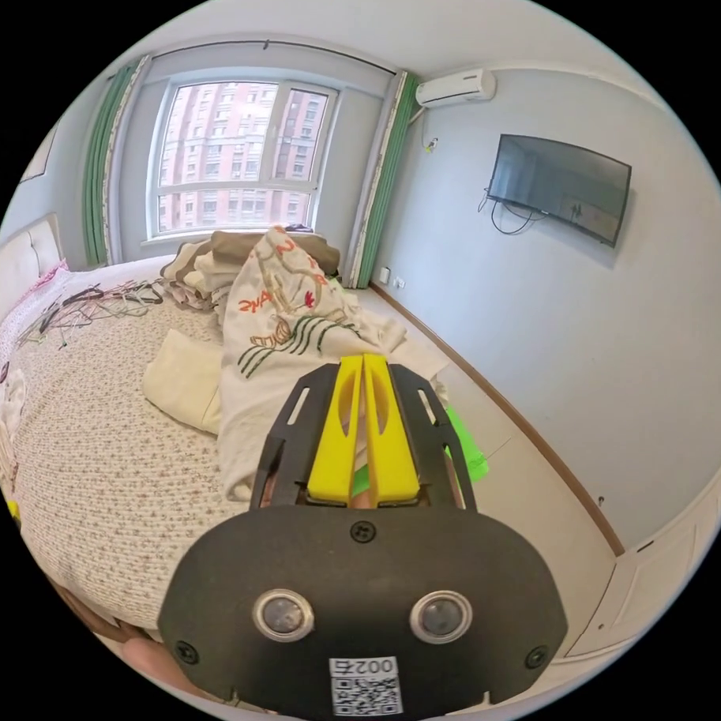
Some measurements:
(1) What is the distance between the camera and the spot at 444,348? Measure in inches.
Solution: around 93.9in
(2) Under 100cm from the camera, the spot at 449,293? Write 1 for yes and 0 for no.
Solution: 0
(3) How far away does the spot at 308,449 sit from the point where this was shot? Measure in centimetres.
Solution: around 7.0cm
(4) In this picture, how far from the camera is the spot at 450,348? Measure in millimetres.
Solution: around 2320mm
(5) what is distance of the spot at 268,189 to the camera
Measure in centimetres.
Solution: around 215.1cm
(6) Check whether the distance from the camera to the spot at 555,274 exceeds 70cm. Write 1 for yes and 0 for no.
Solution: 1
